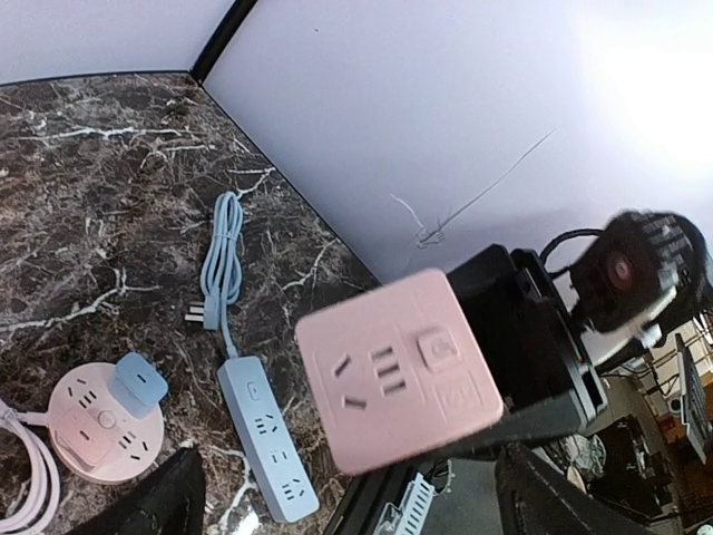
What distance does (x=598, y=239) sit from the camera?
0.434ft

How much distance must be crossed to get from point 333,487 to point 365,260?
0.48m

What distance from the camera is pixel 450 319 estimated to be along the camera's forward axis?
13.0 cm

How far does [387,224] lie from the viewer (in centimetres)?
72.9

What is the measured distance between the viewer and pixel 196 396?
0.34 meters

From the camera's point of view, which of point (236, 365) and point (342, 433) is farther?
point (236, 365)

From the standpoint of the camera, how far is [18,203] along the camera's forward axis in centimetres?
30.3

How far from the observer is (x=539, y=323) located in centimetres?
17.4

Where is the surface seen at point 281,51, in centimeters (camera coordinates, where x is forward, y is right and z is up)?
(66.9, -13.1, 43.0)

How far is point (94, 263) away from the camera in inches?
13.47

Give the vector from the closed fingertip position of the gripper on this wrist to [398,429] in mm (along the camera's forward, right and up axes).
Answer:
(24, 14, 2)

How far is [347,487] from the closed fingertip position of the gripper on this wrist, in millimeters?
358

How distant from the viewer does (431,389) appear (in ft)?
0.39

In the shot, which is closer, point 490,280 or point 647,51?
point 490,280

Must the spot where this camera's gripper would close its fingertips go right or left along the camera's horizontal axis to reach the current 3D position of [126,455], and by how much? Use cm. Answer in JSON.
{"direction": "left", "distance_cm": 17.6}

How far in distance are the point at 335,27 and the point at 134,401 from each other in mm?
673

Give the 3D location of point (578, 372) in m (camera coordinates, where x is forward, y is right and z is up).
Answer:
(0.157, 0.112, -0.050)

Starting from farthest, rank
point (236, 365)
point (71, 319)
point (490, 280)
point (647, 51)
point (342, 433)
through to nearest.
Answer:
point (647, 51)
point (236, 365)
point (71, 319)
point (490, 280)
point (342, 433)

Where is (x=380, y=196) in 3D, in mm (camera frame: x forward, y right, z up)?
(713, 63, 136)

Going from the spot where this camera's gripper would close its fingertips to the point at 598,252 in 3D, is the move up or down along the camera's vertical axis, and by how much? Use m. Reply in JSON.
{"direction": "up", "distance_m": 0.061}

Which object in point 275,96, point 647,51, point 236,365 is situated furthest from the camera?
point 275,96

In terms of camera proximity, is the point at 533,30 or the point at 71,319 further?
the point at 533,30

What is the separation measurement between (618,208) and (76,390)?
777 millimetres

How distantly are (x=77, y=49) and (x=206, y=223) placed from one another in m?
0.38

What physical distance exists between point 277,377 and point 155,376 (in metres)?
0.18

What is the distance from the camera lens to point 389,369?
12.6cm

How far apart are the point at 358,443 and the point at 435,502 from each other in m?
0.45
